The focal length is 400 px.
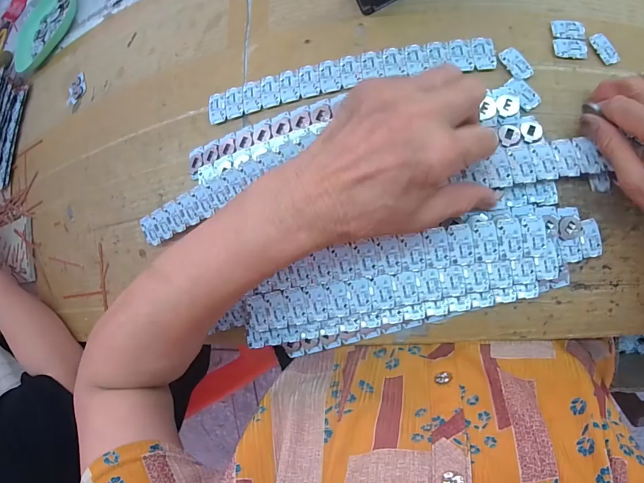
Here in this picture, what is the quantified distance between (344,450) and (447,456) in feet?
0.21

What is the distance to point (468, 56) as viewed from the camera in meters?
0.28

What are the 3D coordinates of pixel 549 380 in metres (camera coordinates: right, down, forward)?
(0.159, 0.095, 0.233)

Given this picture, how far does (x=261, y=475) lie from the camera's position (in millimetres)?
211

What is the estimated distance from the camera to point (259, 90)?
1.092 feet

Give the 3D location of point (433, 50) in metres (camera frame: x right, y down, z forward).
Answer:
(0.081, -0.159, 0.287)

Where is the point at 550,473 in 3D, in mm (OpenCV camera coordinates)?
(121, 124, 160)

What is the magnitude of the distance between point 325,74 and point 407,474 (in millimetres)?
302

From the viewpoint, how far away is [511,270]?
0.863 feet

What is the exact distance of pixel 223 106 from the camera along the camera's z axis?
0.34 meters

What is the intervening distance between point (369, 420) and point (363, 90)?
0.20m

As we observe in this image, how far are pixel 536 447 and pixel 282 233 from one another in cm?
19.1

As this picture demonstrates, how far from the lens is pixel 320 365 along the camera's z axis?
0.32 metres

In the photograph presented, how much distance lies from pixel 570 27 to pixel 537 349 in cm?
27.5

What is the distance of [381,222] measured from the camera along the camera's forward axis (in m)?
0.22

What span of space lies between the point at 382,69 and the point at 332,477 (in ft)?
0.98

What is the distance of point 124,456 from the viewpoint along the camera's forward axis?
211 mm

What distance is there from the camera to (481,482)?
0.17 m
